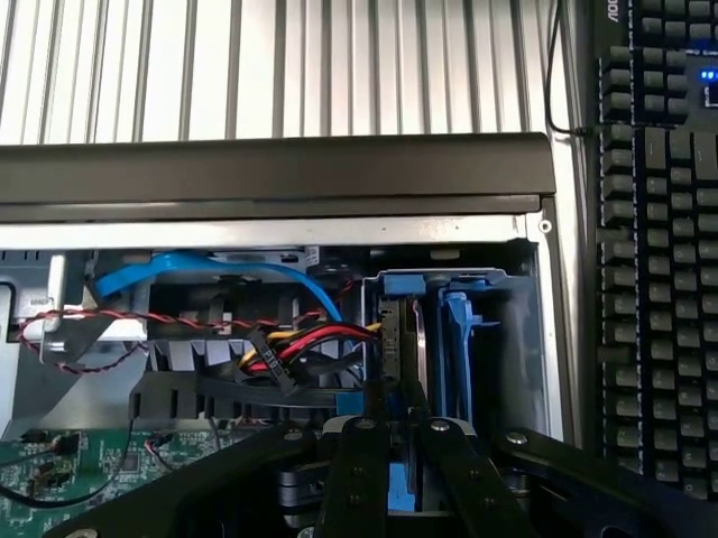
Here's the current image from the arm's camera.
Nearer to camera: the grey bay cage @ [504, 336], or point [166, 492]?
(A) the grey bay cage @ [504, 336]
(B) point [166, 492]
(B) point [166, 492]
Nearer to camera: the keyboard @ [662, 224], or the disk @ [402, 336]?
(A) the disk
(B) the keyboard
(A) the disk
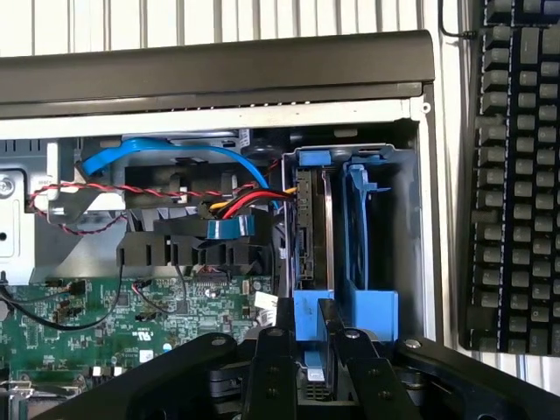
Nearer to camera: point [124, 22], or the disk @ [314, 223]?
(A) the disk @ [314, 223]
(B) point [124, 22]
(A) the disk @ [314, 223]
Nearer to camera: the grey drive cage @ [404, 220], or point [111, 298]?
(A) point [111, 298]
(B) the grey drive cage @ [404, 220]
(B) the grey drive cage @ [404, 220]
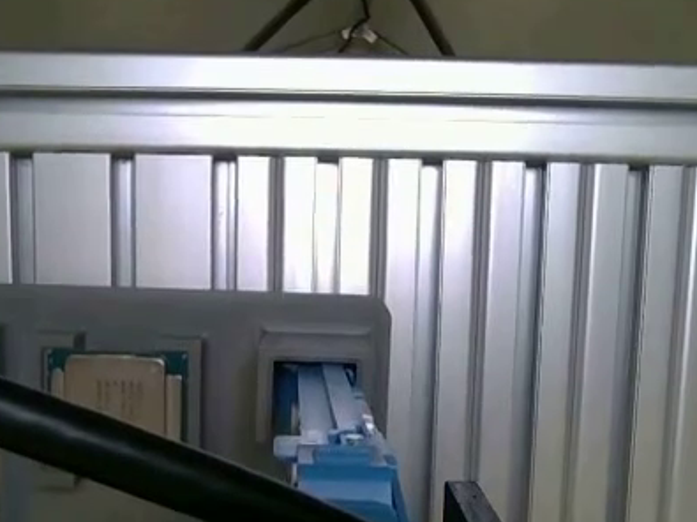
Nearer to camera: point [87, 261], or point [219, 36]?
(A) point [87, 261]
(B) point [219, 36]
(A) point [87, 261]
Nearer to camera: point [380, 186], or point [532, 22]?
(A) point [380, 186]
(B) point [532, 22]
(A) point [380, 186]
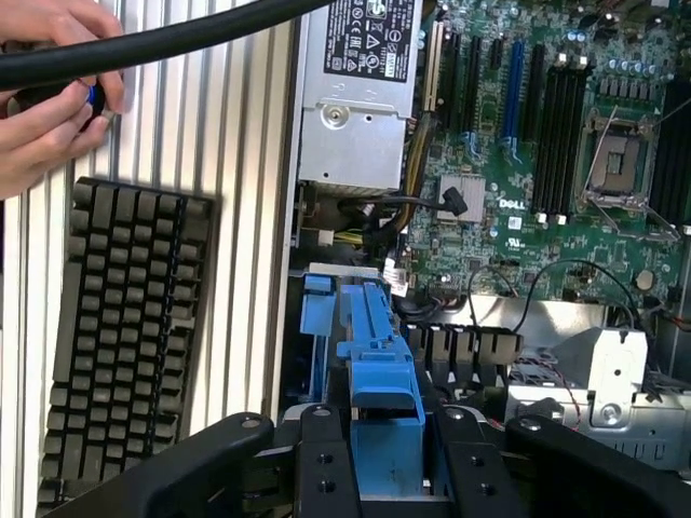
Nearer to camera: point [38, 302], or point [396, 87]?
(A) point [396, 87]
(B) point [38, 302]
(A) point [396, 87]
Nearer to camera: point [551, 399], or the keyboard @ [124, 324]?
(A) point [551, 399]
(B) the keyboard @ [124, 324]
(A) point [551, 399]
